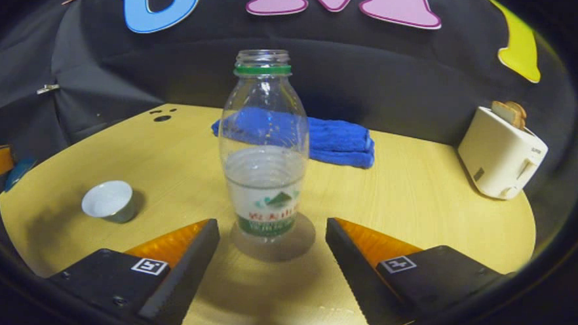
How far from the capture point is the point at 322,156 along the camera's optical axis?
0.34 meters

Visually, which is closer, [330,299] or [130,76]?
[330,299]

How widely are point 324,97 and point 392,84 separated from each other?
0.17 metres

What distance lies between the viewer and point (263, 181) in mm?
132

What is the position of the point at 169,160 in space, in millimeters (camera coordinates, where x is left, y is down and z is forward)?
(207, -2, 300)

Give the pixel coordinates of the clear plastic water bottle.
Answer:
[264,150]

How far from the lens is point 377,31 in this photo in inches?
9.86

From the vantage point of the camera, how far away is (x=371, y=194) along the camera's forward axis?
0.26m

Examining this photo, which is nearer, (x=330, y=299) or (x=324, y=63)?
(x=330, y=299)

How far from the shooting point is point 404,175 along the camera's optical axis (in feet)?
1.00

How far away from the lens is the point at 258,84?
0.12 metres

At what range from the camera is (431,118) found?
1.216ft

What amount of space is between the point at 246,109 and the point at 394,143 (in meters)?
0.40

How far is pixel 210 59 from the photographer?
0.40 m

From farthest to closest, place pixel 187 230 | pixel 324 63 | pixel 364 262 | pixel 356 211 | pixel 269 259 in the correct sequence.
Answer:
pixel 324 63 > pixel 356 211 > pixel 269 259 > pixel 187 230 > pixel 364 262

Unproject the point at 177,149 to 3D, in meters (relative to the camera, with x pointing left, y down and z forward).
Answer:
(0.209, -0.028, 0.333)

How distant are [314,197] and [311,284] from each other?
0.428 feet

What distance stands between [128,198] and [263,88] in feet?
0.73

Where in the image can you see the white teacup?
(108, 200)
